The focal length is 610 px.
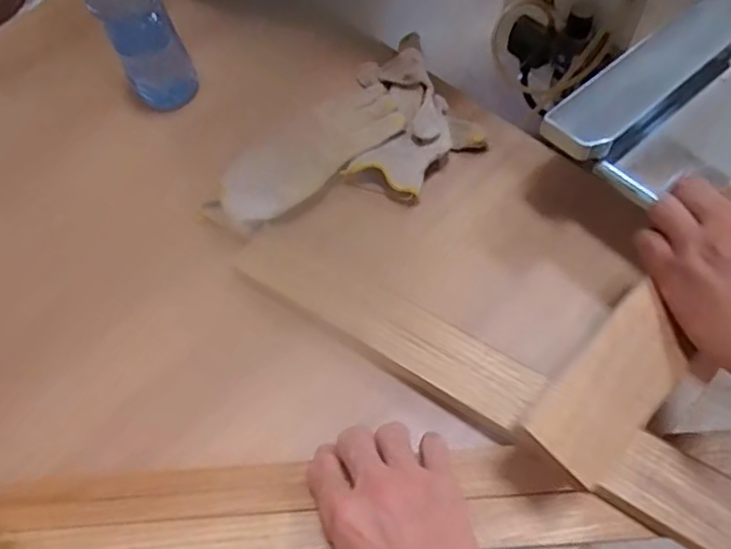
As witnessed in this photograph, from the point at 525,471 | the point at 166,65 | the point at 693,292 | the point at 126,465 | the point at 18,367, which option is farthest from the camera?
the point at 166,65

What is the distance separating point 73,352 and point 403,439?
11.68 inches

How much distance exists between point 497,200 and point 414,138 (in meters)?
0.09

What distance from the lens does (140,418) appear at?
1.567ft

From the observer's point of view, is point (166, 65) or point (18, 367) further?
point (166, 65)

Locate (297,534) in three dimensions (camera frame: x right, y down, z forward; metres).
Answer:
(-0.045, 0.173, 0.407)

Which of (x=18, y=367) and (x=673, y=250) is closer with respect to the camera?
(x=673, y=250)

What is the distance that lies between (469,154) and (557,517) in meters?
0.32

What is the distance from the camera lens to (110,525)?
42.8 cm

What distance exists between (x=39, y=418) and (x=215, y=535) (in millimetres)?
186

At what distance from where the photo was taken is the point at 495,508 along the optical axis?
0.41 meters

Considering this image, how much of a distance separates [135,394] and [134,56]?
0.31 m

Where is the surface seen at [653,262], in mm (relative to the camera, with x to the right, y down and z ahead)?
(174, -8, 369)

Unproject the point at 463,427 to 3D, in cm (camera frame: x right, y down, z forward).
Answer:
(7.2, 11.2, 44.9)

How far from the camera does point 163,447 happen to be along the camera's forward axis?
466 mm

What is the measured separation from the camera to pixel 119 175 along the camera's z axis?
24.06 inches

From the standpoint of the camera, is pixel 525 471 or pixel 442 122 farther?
pixel 442 122

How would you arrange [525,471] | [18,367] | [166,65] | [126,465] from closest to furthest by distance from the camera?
[525,471] < [126,465] < [18,367] < [166,65]

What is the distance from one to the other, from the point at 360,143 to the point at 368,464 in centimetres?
28.6

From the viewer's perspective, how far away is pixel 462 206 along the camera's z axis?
1.791 feet

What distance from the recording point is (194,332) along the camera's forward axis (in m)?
0.50

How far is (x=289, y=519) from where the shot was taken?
0.41 meters

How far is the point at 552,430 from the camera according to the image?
1.093 feet
